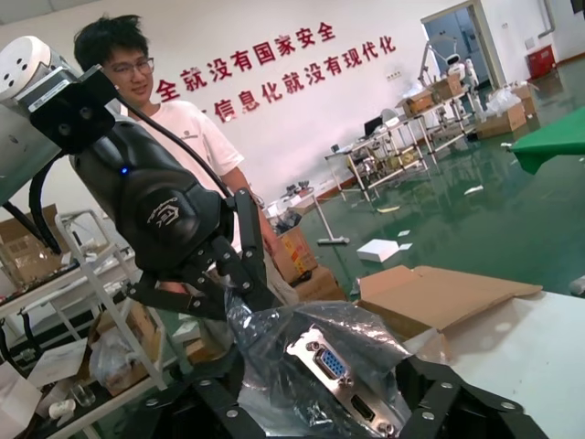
[request] Tell me the distance between the surface at [550, 154] and the surface at [539, 119].
[reply] Around 347 cm
[request] Quick one: depth of the surface at [377, 85]?
[reply] Around 552 cm
[request] Tell me the distance from the viewpoint to the surface at [290, 279].
[reply] Around 200 cm
[request] Let me check the distance from the surface at [319, 171] to the surface at [64, 179].
[reply] Around 327 cm
